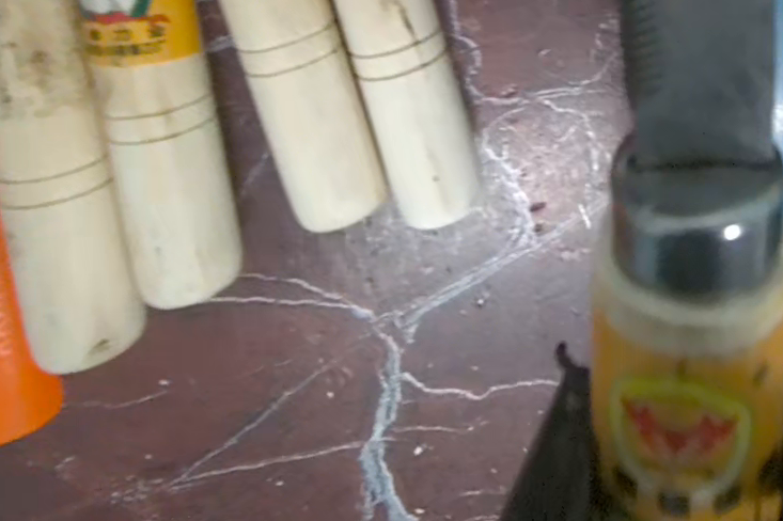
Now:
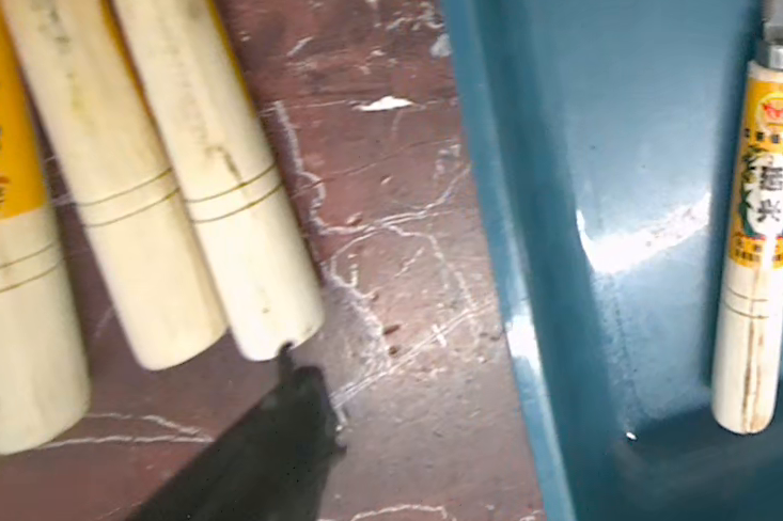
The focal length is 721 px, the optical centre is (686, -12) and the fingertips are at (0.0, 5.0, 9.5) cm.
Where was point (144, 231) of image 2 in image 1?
[312, 85]
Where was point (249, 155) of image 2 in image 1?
[422, 12]
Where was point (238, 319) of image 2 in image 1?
[403, 186]
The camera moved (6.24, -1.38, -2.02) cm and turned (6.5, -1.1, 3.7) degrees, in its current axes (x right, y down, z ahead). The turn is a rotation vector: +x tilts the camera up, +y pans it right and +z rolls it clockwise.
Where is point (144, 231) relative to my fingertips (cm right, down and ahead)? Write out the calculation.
Same point in image 1: (312, 85)
Lens distortion: small
With the camera's turn undone = (312, 85) rotated by (-6.5, 1.1, -3.7) degrees = (330, 193)
Shift in x = 330 - 144 = 186 px
Pixels from centre = 330 - 686 = -356 px
Depth = (focal length · move right - pixels from centre · move ahead) / shift = (721 · 6.24 - (-356) · (-2.02)) / 186 = (4499.04 - 719.12) / 186 = 3779.92 / 186 = 20.3 cm
Right of the camera ≈ -15.3 cm
Down from the camera ≈ 6.4 cm
Offset = (right, down, depth) - fingertips = (-15.3, 6.4, 20.3) - (0.0, 5.0, 9.5) = (-15.3, 1.4, 10.8) cm
Is that point where the fingertips would close? no
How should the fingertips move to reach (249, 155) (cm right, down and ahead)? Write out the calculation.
Same point in image 1: (422, 12)
Lens distortion: small
With the camera's turn undone = (422, 12) rotated by (-6.5, 1.1, -3.7) degrees = (439, 111)
Shift in x = 439 - 249 = 190 px
Pixels from centre = 439 - 686 = -247 px
Depth = (focal length · move right - pixels from centre · move ahead) / shift = (721 · 6.24 - (-247) · (-2.02)) / 190 = (4499.04 - 498.94) / 190 = 4000.1 / 190 = 21.1 cm
Right of the camera ≈ -12.8 cm
Down from the camera ≈ 4.6 cm
Offset = (right, down, depth) - fingertips = (-12.8, 4.6, 21.1) - (0.0, 5.0, 9.5) = (-12.8, -0.4, 11.6) cm
Is that point where the fingertips would close? no
